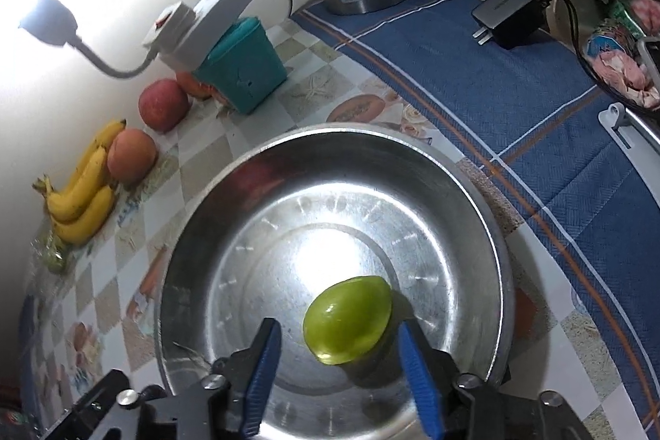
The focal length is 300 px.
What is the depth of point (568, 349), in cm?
12.4
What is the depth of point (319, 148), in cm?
19.9
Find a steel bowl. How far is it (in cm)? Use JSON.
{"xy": [329, 204], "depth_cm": 20.8}
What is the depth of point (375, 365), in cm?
16.2
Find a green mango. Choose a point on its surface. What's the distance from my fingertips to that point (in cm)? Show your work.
Where the fingertips would meet: pixel (340, 331), depth ≈ 12.9 cm
Green mango: pixel (348, 317), depth ≈ 14.1 cm
Ahead = object depth - fingertip depth = 14.1 - 12.9 = 1.2 cm
Right of the fingertips ≈ 0.4 cm
Down from the fingertips ≈ -0.4 cm
Straight-line distance = sqrt(ahead^2 + right^2 + down^2) = sqrt(1.2^2 + 0.4^2 + (-0.4)^2) = 1.3 cm
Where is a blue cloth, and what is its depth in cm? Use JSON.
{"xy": [520, 110], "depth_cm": 18.3}
